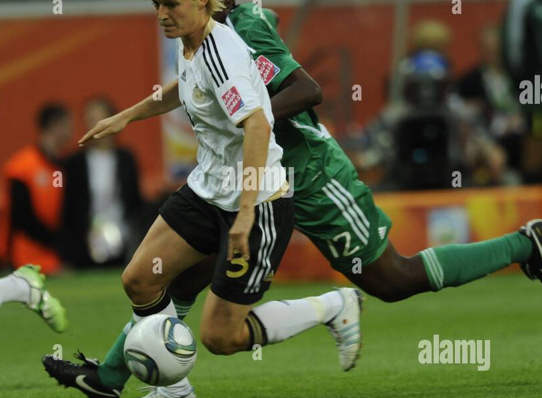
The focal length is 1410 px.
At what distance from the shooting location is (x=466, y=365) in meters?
7.79

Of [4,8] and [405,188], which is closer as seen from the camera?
[405,188]

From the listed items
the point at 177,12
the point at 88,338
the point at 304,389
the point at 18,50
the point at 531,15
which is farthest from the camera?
the point at 18,50

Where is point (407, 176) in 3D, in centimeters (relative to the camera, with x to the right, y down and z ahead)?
(133, -22, 1375)

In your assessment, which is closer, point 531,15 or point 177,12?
point 177,12

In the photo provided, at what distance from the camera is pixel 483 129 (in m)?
14.6

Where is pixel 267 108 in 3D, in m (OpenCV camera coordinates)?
(-0.01, -0.39, 6.10)

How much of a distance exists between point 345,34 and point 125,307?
15.5ft

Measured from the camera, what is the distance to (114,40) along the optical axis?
1670 cm

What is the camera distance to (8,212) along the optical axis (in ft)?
47.7

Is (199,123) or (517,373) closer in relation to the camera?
(199,123)

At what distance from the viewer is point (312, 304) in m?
6.88

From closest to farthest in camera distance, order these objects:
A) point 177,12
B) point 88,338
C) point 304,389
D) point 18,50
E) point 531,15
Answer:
point 177,12, point 304,389, point 88,338, point 531,15, point 18,50

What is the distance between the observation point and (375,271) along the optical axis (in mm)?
6928

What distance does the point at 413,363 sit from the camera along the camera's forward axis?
8008 millimetres

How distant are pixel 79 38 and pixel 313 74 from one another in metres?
3.20

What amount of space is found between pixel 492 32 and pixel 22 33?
5.48 m

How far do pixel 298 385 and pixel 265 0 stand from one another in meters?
10.3

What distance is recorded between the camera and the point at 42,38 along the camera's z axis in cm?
1660

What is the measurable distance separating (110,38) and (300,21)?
267 centimetres

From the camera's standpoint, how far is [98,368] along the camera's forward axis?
22.5 feet

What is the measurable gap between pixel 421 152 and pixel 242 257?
7.80 meters

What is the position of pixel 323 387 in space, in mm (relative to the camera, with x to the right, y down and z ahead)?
(271, 971, 7248)
